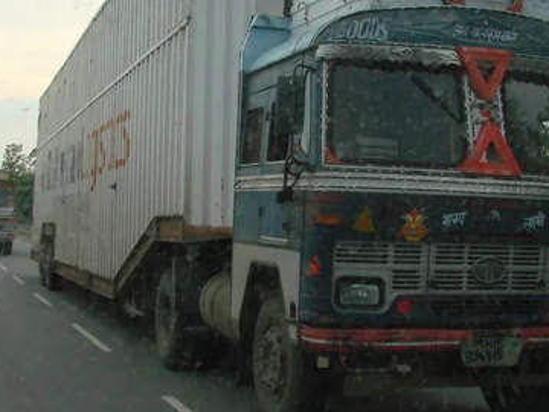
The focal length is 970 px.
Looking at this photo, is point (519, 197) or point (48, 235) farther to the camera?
point (48, 235)

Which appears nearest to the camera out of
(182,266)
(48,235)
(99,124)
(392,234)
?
(392,234)

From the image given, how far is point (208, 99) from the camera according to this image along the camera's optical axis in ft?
31.1

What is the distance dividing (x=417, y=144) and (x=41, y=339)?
7412mm

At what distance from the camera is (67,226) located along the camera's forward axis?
57.6ft

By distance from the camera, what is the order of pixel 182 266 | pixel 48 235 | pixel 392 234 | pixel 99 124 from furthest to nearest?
pixel 48 235 > pixel 99 124 > pixel 182 266 > pixel 392 234

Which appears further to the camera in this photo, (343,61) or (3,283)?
(3,283)

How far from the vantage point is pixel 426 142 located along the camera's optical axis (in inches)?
262

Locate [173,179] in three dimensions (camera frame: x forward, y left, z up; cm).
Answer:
(1036, 109, 29)

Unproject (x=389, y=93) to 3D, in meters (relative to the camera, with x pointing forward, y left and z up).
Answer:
(6.70, -0.80, 0.77)

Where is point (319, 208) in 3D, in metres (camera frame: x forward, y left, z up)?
(6.38, -0.30, -0.01)

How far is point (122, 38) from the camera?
45.1 ft

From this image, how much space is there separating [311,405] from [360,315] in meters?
0.90

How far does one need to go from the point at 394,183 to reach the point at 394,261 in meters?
0.51

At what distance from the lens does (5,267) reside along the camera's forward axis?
2904 centimetres

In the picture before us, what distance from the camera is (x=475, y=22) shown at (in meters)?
6.91

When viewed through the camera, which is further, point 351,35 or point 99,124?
point 99,124

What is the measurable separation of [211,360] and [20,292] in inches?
424

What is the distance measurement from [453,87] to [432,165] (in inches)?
24.5

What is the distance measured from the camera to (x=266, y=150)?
7.64 m

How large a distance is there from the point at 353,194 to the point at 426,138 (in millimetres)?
711

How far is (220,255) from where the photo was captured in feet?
30.6

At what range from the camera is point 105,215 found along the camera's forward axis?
14.1 meters
